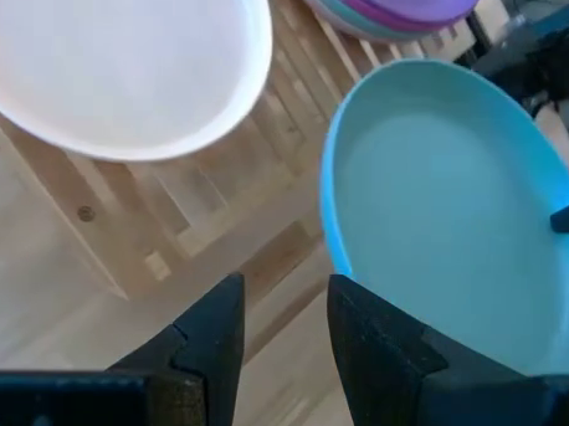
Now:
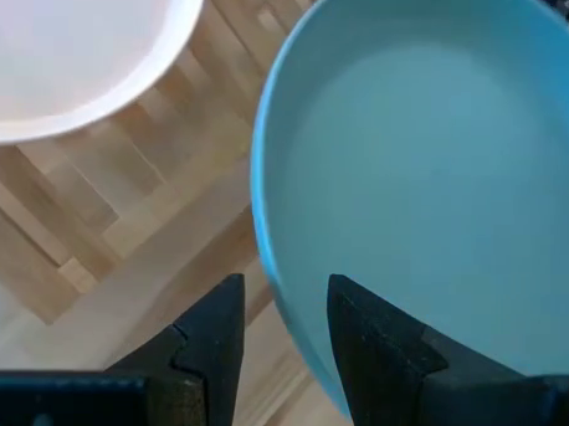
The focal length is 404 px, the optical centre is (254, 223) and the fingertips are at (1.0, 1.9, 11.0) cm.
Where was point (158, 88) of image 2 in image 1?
[229, 137]
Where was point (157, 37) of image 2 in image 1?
[232, 96]
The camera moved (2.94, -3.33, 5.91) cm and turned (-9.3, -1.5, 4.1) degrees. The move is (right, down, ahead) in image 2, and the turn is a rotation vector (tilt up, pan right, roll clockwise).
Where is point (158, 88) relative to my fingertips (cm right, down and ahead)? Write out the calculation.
Match in image 1: (229, 137)
Lens distortion: small
Without the rotation = (229, 137) rotated by (9.3, 1.5, -4.1) degrees = (230, 67)
Disparity in x = 230 - 158 = 72 px
Pixels from centre = 230 - 254 = -24 px
Depth = (focal length * move right - pixels from centre * move ahead) / disparity = (404 * 2.94 - (-24) * 5.91) / 72 = (1187.76 - (-141.84)) / 72 = 1329.6 / 72 = 18.5 cm
Right of the camera = (x - centre x) * depth / focal length = (158 - 254) * 18.5 / 404 = -4.4 cm
Down from the camera = (y - centre y) * depth / focal length = (88 - 223) * 18.5 / 404 = -6.2 cm
Offset = (right, down, depth) - fingertips = (-4.4, -6.2, 18.5) - (1.0, 1.9, 11.0) = (-5.4, -8.1, 7.5) cm
Would closing now pinch that exact spot? no
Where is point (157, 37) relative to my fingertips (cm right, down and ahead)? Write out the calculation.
Match in image 1: (232, 96)
Lens distortion: small
Without the rotation = (232, 96) rotated by (9.3, 1.5, -4.1) degrees = (229, 21)
Disparity in x = 229 - 157 = 72 px
Pixels from centre = 229 - 254 = -25 px
Depth = (focal length * move right - pixels from centre * move ahead) / disparity = (404 * 2.94 - (-25) * 5.91) / 72 = (1187.76 - (-147.75)) / 72 = 1335.51 / 72 = 18.5 cm
Right of the camera = (x - centre x) * depth / focal length = (157 - 254) * 18.5 / 404 = -4.4 cm
Down from the camera = (y - centre y) * depth / focal length = (37 - 223) * 18.5 / 404 = -8.5 cm
Offset = (right, down, depth) - fingertips = (-4.4, -8.5, 18.5) - (1.0, 1.9, 11.0) = (-5.4, -10.4, 7.5) cm
Would closing now pinch that exact spot? no
